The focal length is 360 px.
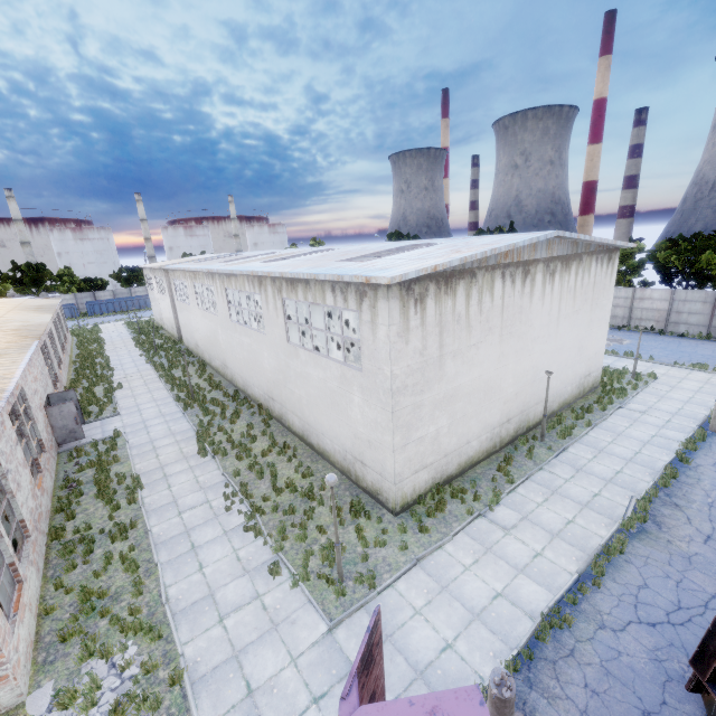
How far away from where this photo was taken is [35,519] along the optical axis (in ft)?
38.2

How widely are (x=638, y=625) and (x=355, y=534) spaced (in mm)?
7452

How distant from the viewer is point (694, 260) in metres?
32.1

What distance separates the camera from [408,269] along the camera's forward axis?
995 centimetres

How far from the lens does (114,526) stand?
1260cm

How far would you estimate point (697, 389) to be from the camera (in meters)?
20.2

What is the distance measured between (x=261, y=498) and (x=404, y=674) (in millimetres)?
7642

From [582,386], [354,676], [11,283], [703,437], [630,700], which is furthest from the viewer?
[11,283]

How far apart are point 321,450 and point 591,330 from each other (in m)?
15.3

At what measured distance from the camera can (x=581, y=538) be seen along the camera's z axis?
35.9 feet

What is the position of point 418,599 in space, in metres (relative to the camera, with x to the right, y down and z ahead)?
(1.60, 6.33, 9.41)

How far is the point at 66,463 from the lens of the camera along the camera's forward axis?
55.3ft

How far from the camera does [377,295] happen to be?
1034 centimetres

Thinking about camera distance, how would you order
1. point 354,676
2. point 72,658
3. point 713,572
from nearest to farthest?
point 354,676, point 72,658, point 713,572

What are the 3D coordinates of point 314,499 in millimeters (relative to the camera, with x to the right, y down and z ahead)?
(-1594, 5238, 13250)

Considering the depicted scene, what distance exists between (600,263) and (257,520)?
767 inches

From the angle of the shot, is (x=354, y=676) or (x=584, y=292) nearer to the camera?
(x=354, y=676)

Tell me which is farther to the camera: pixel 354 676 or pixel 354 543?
pixel 354 543

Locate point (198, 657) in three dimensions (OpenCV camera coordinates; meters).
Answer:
(-3.73, 7.00, 8.38)

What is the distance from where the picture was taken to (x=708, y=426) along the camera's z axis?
16.5 metres

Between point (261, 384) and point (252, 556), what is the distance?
35.0 feet

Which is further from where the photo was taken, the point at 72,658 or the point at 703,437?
the point at 703,437

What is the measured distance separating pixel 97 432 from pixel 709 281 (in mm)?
46543
